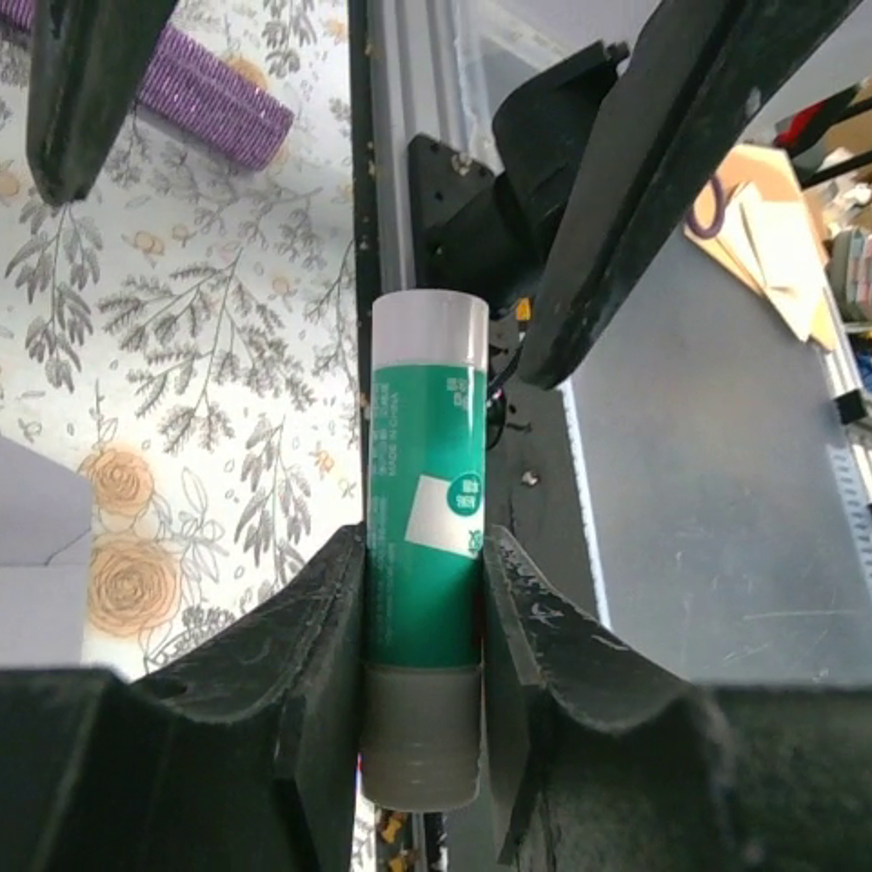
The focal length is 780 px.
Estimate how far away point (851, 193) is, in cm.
277.5
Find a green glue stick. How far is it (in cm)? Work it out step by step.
Location: (427, 322)
Edges: (419, 811), (430, 291)
Size in the image = √((430 − 419)² + (811 − 291)²) = 520 px
Physical size ≈ 8.1 cm
Distance from the camera = focal length × physical size ÷ size in the image = 780 × 8.1 ÷ 520 = 12.2 cm
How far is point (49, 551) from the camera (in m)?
0.284
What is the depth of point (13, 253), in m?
0.322
